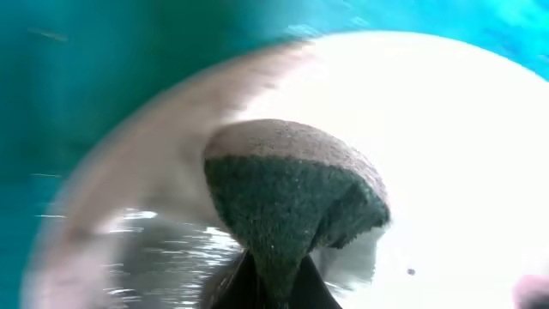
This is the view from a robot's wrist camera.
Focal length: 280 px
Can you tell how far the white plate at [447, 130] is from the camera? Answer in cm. Approximately 9.0 cm.
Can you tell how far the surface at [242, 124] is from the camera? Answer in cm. Approximately 8.3 cm.
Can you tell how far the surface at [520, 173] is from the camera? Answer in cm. Approximately 9.8 cm.
